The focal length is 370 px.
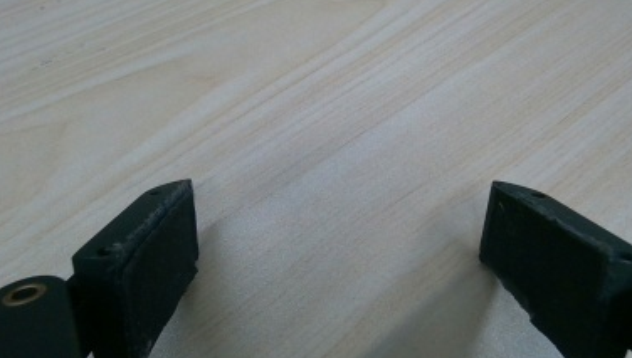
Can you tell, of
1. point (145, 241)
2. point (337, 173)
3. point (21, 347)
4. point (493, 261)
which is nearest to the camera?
point (21, 347)

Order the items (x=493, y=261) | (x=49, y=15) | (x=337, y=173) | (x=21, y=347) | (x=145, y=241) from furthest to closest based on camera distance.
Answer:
(x=49, y=15)
(x=337, y=173)
(x=493, y=261)
(x=145, y=241)
(x=21, y=347)

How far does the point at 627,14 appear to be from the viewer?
0.506 feet

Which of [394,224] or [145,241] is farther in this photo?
[394,224]

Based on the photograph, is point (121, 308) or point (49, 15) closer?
point (121, 308)

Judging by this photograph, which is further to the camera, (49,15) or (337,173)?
(49,15)

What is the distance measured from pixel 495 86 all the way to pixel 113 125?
13.9cm

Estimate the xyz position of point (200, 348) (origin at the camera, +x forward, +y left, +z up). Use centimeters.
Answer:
(9.6, 3.1, -4.5)

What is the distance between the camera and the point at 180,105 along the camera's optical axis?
0.13m

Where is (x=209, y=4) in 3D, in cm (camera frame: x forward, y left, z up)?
(15.4, 4.6, 7.5)

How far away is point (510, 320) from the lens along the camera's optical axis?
0.10m

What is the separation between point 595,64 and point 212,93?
0.15 m

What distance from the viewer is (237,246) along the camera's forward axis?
0.11 meters

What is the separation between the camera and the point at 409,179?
11.8 cm

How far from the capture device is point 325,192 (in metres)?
0.12

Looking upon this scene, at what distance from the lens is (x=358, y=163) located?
4.75 inches

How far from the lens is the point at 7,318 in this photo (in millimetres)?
52

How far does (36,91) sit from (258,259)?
0.11 m

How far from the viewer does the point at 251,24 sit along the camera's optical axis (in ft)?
0.49

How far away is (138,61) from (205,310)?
0.10m

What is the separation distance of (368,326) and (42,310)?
0.07 metres

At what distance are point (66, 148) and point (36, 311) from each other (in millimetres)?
87

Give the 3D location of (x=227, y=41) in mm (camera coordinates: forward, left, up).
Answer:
(144, 35, 55)
